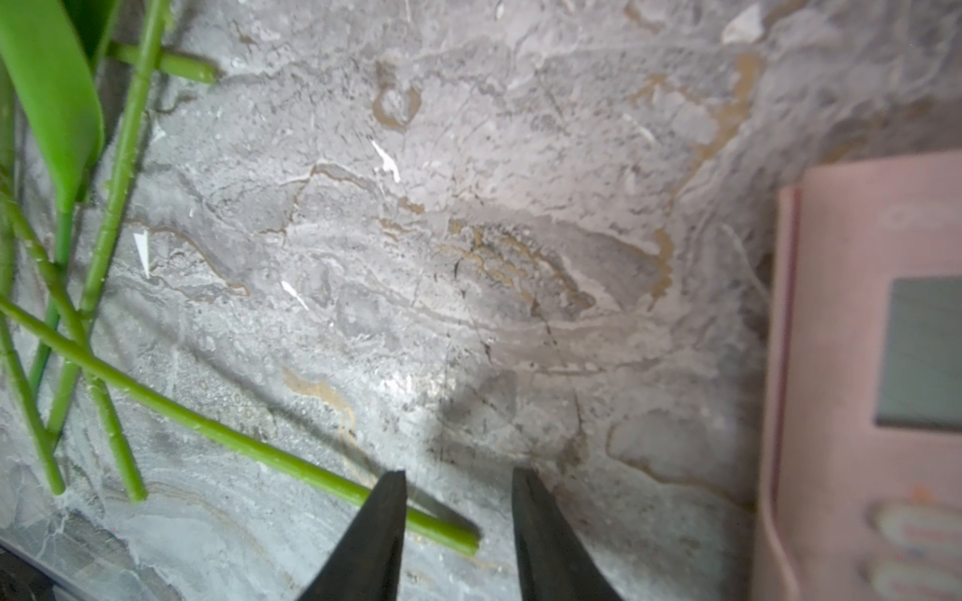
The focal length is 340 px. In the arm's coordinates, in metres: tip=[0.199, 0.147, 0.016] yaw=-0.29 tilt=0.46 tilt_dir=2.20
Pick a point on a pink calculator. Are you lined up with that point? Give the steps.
Pink calculator: at (860, 483)
Going straight down, the gripper lands at: (475, 466)
Gap right in the picture ≈ 0.075 m
Gap up in the picture ≈ 0.029 m (as if seen from straight overhead; perspective puts the point's pixel below the landing spot)
Picture right, in the arm's axes = (cos(yaw), sin(yaw)) = (cos(-0.29), sin(-0.29)) = (0.958, -0.286)
Picture up, in the arm's axes = (-sin(yaw), cos(yaw)) = (0.286, 0.958)
Move = gap right · picture right + gap up · picture up = 0.075 · (0.958, -0.286) + 0.029 · (0.286, 0.958) = (0.080, 0.006) m
Goal = tip + move = (0.199, 0.147) + (0.080, 0.006) = (0.279, 0.153) m
Distance to move = √(0.080² + 0.006²) = 0.080 m
Lined up (within 0.02 m)? 0.080 ≥ 0.02, so no
